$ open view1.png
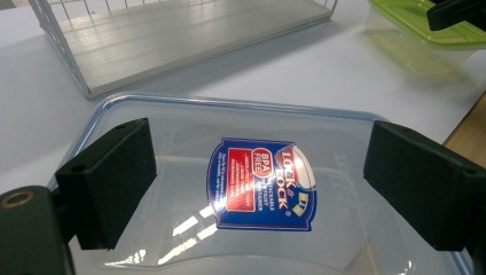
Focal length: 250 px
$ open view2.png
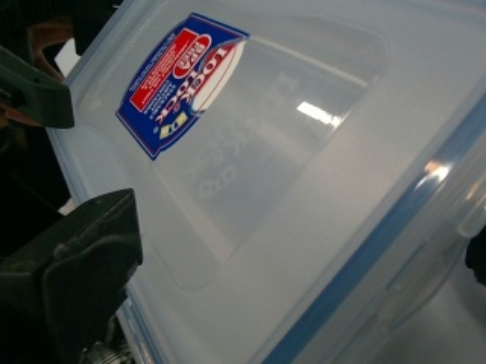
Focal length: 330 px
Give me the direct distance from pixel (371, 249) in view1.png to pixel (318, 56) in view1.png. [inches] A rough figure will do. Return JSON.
{"estimate_in": 10}
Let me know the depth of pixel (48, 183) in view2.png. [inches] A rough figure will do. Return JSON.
{"estimate_in": 17}
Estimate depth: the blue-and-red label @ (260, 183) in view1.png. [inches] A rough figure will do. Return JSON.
{"estimate_in": 5}
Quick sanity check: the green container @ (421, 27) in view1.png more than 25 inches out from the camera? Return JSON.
{"estimate": false}
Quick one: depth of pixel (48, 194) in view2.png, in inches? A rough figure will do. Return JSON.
{"estimate_in": 18}
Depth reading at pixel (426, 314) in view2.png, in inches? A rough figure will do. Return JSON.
{"estimate_in": 4}
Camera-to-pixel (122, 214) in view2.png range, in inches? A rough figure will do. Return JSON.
{"estimate_in": 3}
